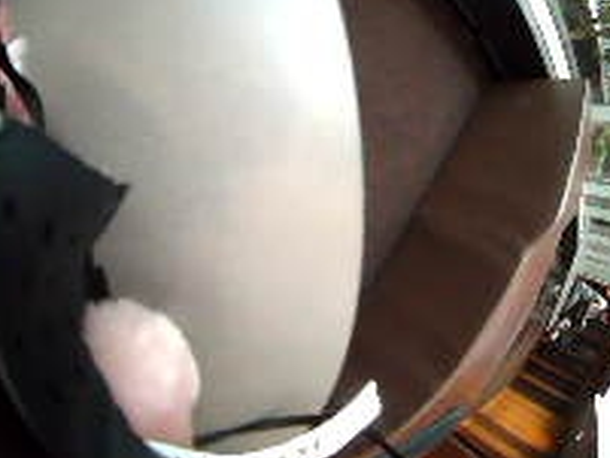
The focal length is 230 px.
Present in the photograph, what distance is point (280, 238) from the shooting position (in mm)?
135

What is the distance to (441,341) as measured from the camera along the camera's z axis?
502 mm

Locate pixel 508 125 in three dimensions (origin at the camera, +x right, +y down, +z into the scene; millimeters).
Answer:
(663, -316, 503)

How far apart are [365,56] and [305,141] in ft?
1.940

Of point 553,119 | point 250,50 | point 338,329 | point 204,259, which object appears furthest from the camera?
point 553,119

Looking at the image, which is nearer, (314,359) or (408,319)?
(314,359)

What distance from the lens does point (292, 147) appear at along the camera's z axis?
0.117 m

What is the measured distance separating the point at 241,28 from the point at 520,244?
65.3 centimetres

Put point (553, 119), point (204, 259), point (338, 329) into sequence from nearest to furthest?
point (204, 259) → point (338, 329) → point (553, 119)

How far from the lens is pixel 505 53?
474 millimetres

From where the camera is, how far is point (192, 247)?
4.87 inches

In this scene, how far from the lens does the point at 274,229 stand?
13.2 centimetres

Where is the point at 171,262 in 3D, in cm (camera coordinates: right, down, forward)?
(-7.4, 2.1, 12.4)

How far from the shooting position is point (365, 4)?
0.431 m

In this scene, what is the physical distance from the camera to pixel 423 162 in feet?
2.218

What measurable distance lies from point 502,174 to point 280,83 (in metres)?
0.704

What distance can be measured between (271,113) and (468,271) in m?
0.618

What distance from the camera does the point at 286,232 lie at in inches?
5.31

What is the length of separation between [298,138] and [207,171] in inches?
1.95

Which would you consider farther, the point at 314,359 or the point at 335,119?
the point at 314,359

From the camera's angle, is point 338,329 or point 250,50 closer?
point 250,50

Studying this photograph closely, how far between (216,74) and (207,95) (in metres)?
0.011

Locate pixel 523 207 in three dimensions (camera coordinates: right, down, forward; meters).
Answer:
(0.550, -0.022, 0.416)
